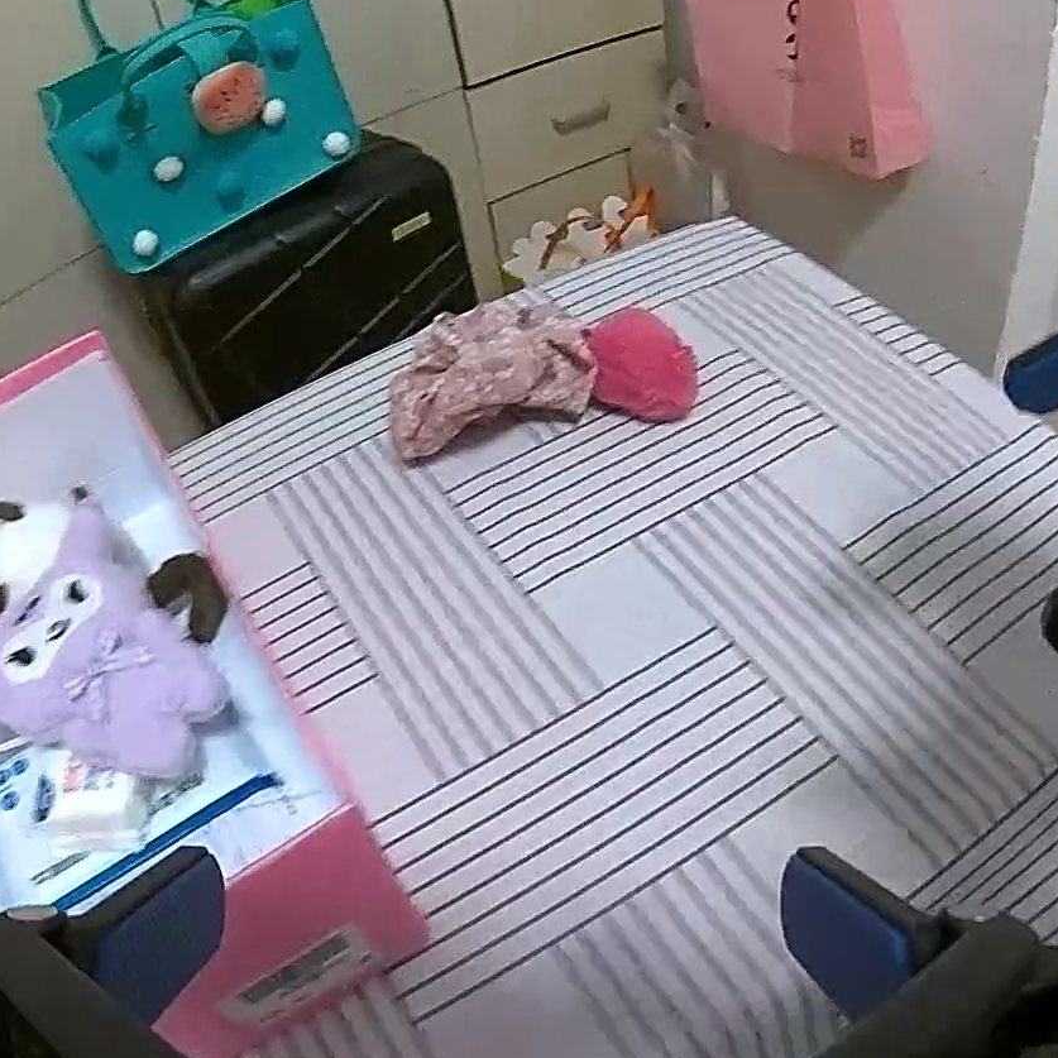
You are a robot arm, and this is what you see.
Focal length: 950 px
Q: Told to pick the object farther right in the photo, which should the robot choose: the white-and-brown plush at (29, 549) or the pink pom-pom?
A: The pink pom-pom.
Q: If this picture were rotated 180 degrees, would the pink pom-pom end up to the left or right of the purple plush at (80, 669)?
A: Left.
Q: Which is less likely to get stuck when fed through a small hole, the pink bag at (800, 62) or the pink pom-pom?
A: The pink pom-pom.
